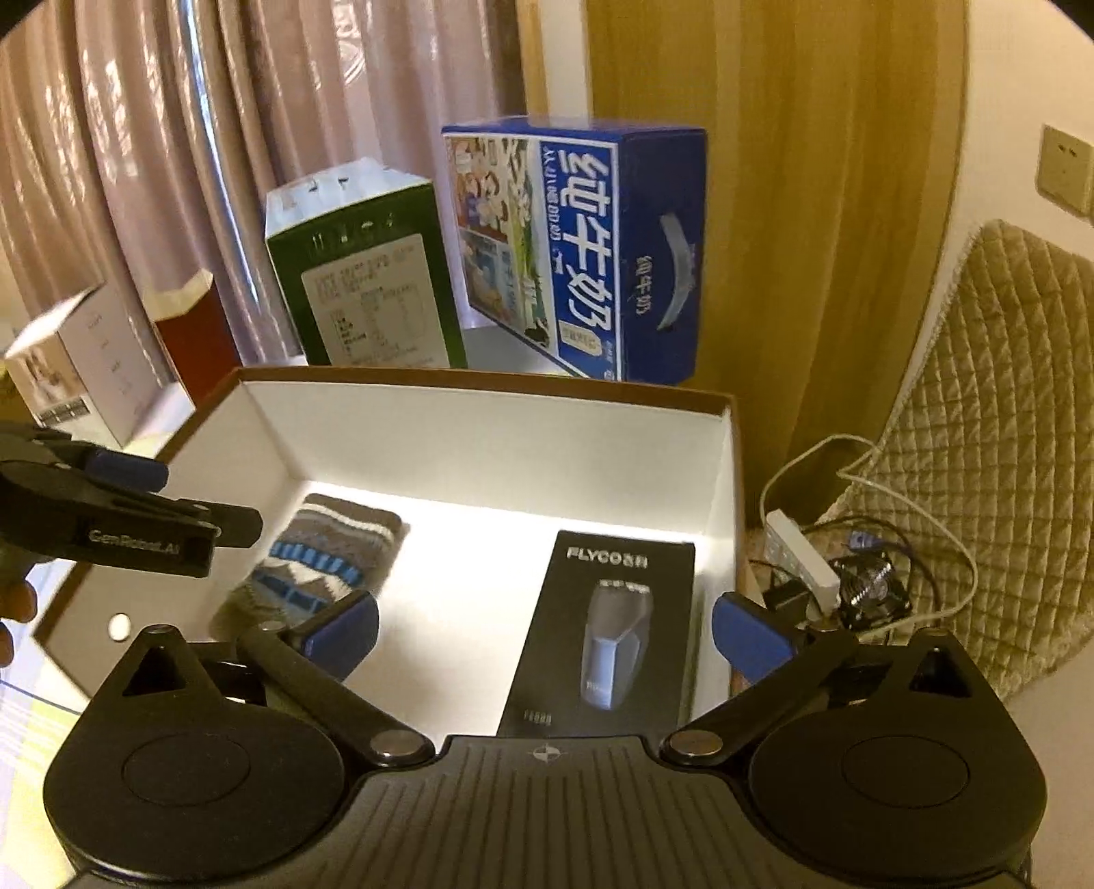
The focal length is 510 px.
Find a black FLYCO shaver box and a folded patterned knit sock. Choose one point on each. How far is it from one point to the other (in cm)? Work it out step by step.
Black FLYCO shaver box: at (607, 629), depth ~ 23.9 cm
Folded patterned knit sock: at (329, 554), depth ~ 30.9 cm
Gap across the image ~ 17.2 cm
Depth gap = 30.9 - 23.9 = 7.0 cm
Straight-line distance = sqrt(gap across the image**2 + depth gap**2) = sqrt(17.2**2 + 7.0**2) = 18.6 cm
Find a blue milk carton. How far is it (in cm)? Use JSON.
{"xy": [581, 252], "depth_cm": 36.3}
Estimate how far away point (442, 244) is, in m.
0.347
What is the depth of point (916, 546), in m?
0.578
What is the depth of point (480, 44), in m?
0.878
